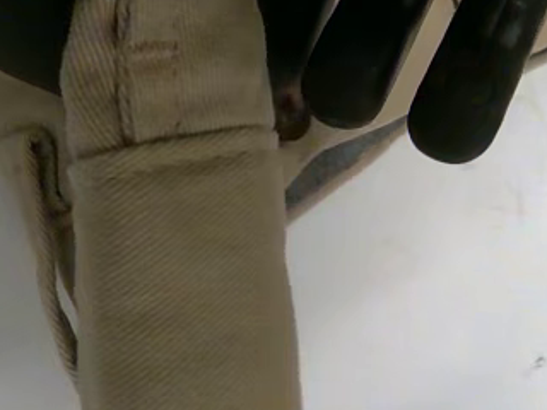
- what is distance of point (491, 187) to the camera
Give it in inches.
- About 9.4 in
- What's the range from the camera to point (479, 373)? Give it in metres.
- About 0.223 m
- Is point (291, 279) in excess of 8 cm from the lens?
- Yep
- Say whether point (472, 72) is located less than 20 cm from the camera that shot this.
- Yep
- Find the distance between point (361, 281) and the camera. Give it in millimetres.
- About 204 mm
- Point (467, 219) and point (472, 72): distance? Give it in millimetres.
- About 122 mm
